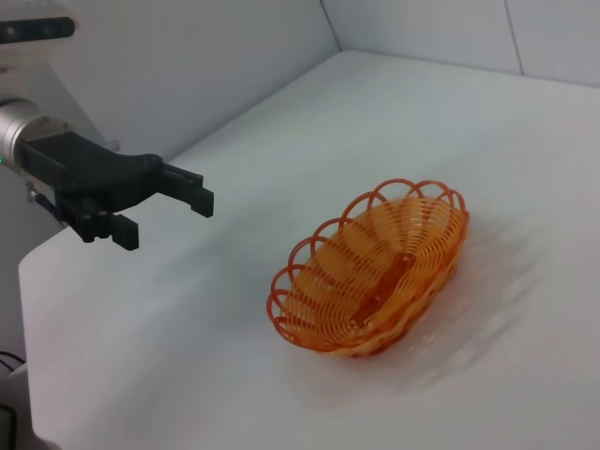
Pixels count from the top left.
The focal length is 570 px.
Prompt: Distance from camera: which is greater, the spot at [389, 332] or the spot at [259, 268]?
Response: That would be the spot at [259, 268].

Prompt: Distance from camera: which is greater, the spot at [557, 116] or the spot at [12, 218]?
Response: That would be the spot at [12, 218].

Prompt: Distance from camera: which is greater, the spot at [7, 303] or the spot at [202, 342]?
Response: That would be the spot at [7, 303].

Prompt: If I'm looking through this camera, how far away is the spot at [432, 410]?
Response: Estimated at 0.342 m.

